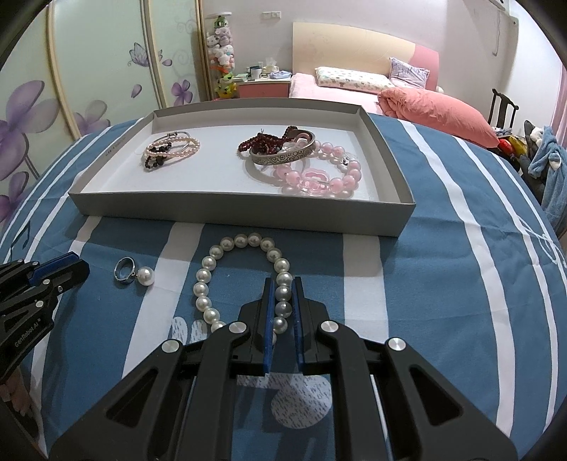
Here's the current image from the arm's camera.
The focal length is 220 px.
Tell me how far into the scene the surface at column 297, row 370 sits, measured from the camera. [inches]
3.8 inches
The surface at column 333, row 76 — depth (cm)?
135.5 centimetres
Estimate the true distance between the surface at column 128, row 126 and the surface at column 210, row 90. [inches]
76.0 inches
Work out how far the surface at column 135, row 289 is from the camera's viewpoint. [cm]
12.3 centimetres
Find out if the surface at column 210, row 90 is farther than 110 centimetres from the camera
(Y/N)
Y
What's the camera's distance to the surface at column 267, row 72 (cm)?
157.8 centimetres
